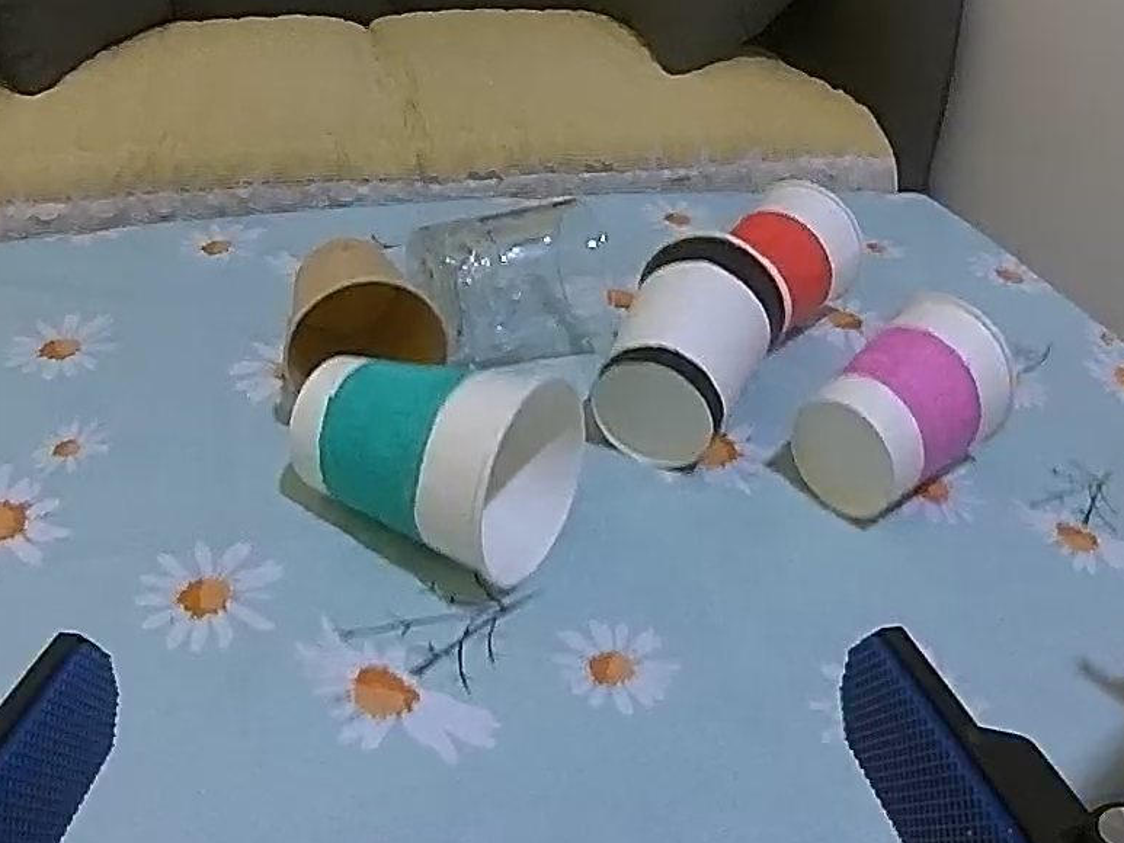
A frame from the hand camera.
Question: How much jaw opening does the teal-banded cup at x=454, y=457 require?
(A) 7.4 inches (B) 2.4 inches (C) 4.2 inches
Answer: B

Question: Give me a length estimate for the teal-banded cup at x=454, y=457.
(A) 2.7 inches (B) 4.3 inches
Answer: B

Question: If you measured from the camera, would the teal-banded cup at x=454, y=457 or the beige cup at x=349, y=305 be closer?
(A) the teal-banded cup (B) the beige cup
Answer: A

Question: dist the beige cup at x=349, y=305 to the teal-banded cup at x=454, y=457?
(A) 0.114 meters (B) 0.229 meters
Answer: A

